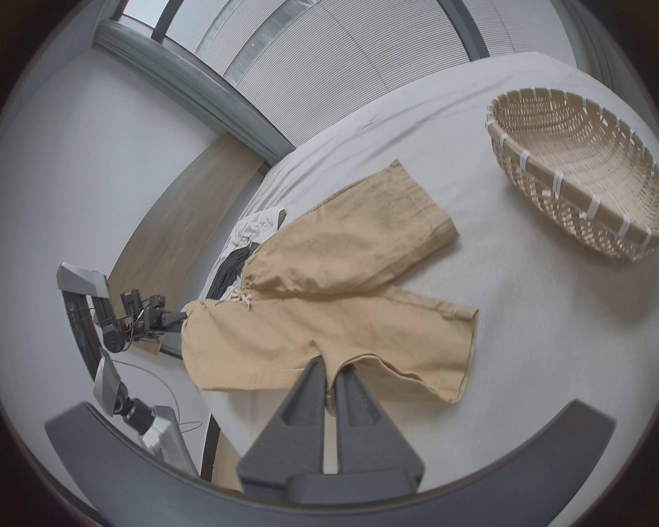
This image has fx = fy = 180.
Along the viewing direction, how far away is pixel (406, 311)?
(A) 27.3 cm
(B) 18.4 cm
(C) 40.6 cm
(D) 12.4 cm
B
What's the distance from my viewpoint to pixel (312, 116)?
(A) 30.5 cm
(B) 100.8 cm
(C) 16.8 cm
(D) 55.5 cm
B
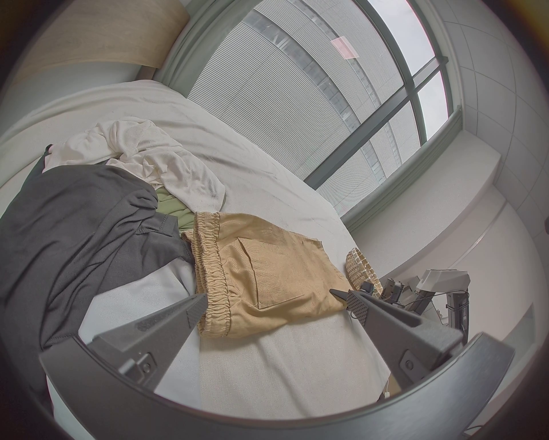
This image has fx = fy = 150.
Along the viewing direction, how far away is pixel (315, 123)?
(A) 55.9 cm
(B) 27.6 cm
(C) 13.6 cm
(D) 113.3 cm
D
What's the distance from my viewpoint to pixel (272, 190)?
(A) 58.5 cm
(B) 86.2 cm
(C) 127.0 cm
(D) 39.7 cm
A
